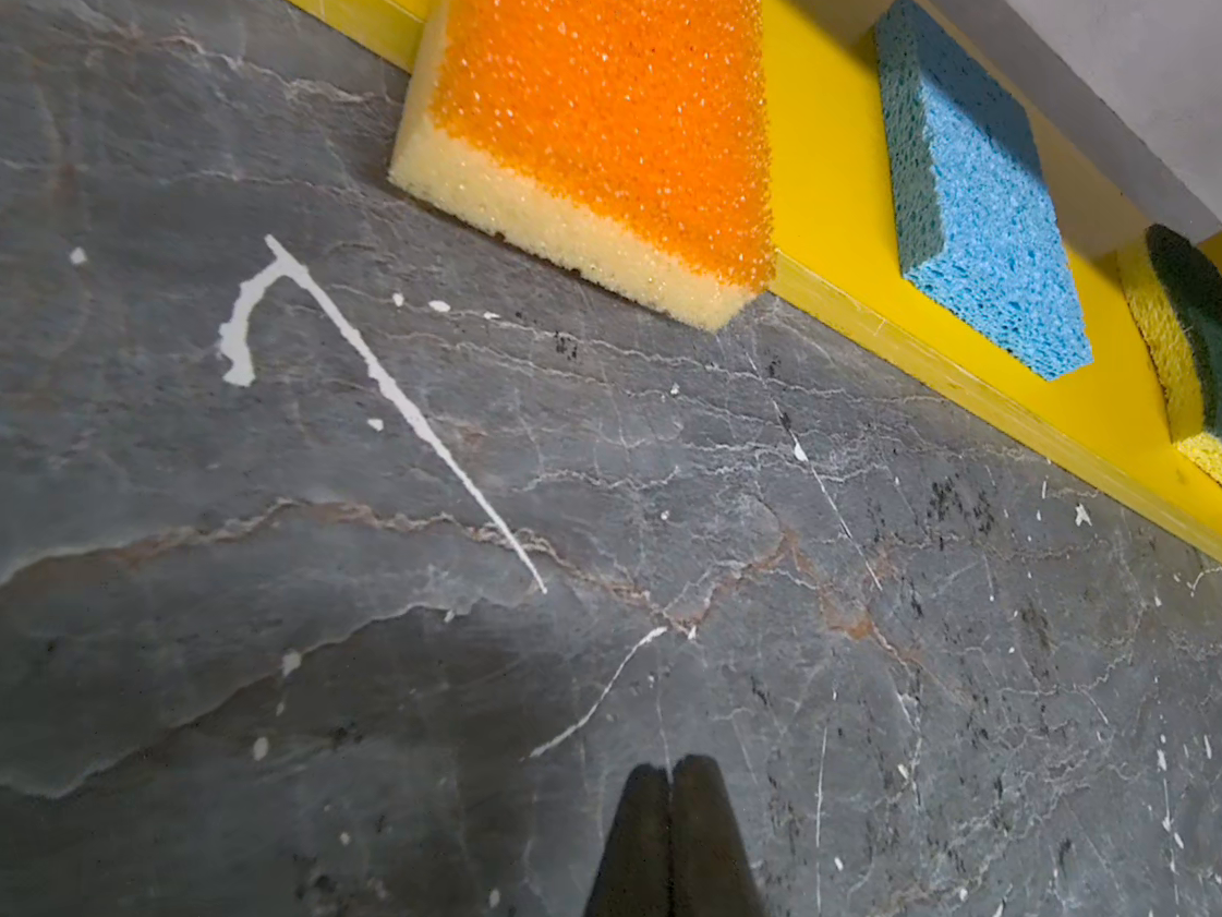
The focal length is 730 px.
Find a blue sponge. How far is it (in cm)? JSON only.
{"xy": [984, 257], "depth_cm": 21.7}
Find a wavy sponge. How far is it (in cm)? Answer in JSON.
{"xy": [584, 140], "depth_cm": 12.5}
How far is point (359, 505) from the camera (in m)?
0.111
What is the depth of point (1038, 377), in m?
0.247
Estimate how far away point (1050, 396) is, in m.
0.247
